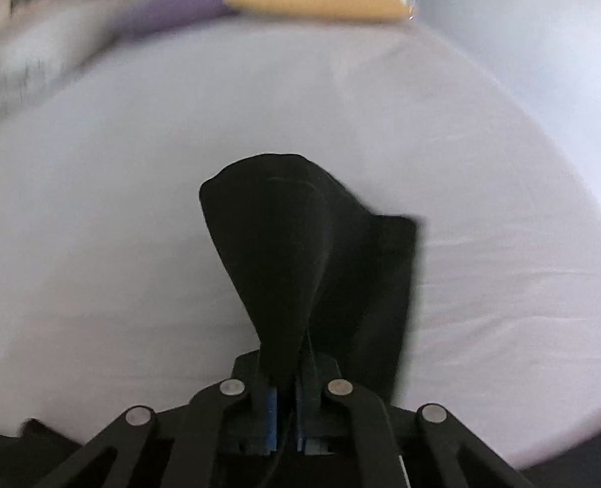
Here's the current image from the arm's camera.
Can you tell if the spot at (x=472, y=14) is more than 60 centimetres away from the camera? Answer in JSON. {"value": true}
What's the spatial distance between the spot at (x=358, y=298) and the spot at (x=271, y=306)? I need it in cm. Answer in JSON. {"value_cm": 9.3}
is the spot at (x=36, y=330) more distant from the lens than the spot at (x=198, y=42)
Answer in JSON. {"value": false}
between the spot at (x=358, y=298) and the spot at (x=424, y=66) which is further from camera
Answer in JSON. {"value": "spot at (x=424, y=66)"}
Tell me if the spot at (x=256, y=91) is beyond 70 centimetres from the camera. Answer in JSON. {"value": false}
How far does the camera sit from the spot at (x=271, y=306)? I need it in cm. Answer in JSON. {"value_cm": 10.7}
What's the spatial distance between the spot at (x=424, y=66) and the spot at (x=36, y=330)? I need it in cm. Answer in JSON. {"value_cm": 62.0}
